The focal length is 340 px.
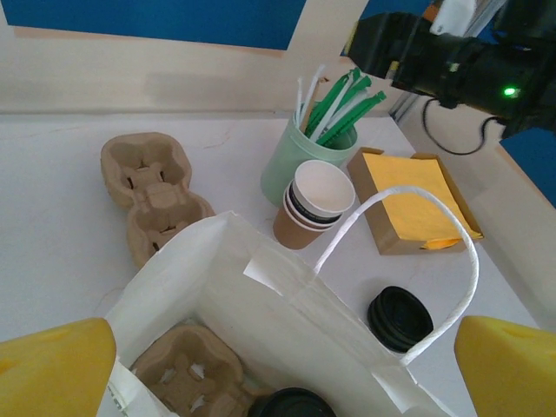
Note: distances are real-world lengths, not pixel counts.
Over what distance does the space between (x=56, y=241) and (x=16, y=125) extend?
0.21 metres

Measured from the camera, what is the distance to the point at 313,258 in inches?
21.55

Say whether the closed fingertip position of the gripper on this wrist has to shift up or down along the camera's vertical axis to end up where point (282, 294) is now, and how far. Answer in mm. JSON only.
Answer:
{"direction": "down", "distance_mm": 30}

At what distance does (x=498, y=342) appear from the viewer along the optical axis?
0.08 m

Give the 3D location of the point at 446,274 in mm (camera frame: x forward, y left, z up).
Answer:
(628, -310, -124)

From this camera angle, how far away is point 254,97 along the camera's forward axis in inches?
27.66

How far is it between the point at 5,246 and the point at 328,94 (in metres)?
0.47

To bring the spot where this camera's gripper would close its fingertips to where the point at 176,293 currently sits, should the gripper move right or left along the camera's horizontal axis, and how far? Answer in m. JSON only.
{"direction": "left", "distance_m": 0.079}

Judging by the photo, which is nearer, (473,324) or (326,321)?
(473,324)

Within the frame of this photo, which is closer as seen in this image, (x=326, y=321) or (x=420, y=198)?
(x=326, y=321)

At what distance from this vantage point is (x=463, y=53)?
308 millimetres

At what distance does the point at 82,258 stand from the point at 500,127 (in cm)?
80.7

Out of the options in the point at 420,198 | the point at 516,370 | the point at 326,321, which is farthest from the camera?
the point at 420,198

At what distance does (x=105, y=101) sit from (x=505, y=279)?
34.28 inches

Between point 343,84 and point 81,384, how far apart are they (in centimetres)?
49.2

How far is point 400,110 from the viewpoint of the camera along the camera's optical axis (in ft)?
2.95

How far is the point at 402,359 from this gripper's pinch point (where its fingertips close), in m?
0.14

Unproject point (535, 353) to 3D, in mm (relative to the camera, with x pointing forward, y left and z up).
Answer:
(69, -52, -30)

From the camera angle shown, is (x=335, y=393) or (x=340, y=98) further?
(x=340, y=98)

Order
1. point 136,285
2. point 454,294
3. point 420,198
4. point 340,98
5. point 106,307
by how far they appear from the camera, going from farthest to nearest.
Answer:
point 420,198
point 454,294
point 340,98
point 106,307
point 136,285

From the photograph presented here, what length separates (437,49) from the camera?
327mm

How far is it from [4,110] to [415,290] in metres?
0.72

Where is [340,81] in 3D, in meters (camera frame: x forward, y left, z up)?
(0.498, -0.091, 0.185)

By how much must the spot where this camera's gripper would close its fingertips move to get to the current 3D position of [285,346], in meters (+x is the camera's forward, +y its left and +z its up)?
(0.217, -0.005, -0.091)

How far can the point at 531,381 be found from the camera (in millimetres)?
67

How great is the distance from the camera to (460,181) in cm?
80.8

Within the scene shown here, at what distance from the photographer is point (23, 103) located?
1.730ft
